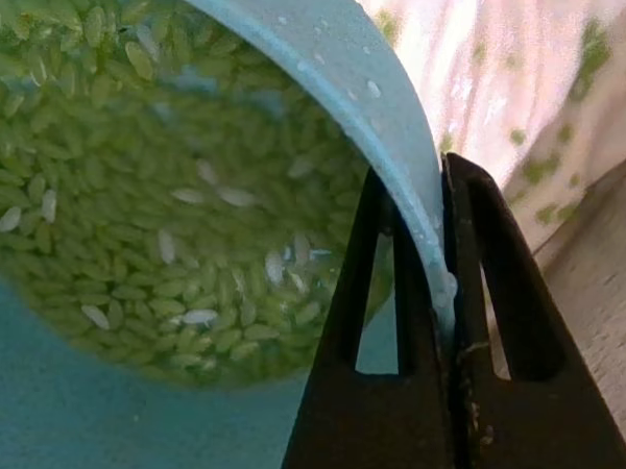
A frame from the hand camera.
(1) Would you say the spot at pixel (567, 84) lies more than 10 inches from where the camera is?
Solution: yep
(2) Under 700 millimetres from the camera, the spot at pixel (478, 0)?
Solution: yep
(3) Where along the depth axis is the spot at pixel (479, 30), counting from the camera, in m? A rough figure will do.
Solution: It's 0.34 metres away.
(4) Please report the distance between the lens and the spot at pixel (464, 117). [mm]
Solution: It's about 353 millimetres away.
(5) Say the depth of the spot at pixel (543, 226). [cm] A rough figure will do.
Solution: Its depth is about 37 centimetres.
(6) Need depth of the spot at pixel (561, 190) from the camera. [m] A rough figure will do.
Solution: It's roughly 0.36 metres from the lens.
